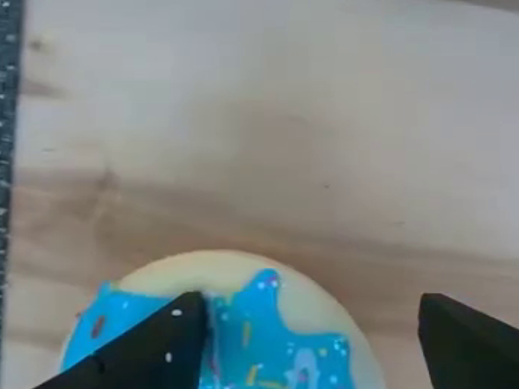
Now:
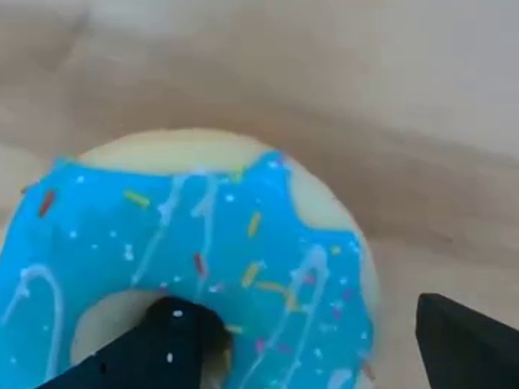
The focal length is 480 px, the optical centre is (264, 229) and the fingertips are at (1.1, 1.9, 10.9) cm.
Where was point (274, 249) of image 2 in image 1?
[269, 353]
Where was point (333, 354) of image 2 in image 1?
out of view
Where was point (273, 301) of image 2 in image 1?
out of view
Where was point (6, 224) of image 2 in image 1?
[64, 345]
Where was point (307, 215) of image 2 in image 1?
[291, 323]
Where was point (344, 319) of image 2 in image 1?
out of view
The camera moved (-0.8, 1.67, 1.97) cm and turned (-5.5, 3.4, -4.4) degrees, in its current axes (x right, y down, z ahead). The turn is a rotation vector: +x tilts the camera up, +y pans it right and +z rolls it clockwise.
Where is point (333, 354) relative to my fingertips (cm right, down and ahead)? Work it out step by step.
Same point in image 1: out of view, so can't triangulate
Depth by eye ~ 9.6 cm
Right of the camera = (x - centre x) * depth / focal length = (333 - 264) * 9.6 / 480 = 1.4 cm
Down from the camera = (y - centre y) * depth / focal length = (354 - 229) * 9.6 / 480 = 2.5 cm
From the fingertips = (right, down, depth) - fingertips = (1.4, 2.5, 9.6) - (1.1, 1.9, 10.9) = (0.3, 0.6, -1.3) cm
Would closing now pinch that exact spot? yes
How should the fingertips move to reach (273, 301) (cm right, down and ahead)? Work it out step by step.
Same point in image 1: out of view, so can't triangulate
Depth by eye ~ 9.2 cm
Right of the camera = (x - centre x) * depth / focal length = (273 - 264) * 9.2 / 480 = 0.2 cm
Down from the camera = (y - centre y) * depth / focal length = (301 - 229) * 9.2 / 480 = 1.4 cm
From the fingertips = (right, down, depth) - fingertips = (0.2, 1.4, 9.2) - (1.1, 1.9, 10.9) = (-0.9, -0.5, -1.7) cm
Would closing now pinch that exact spot? maybe
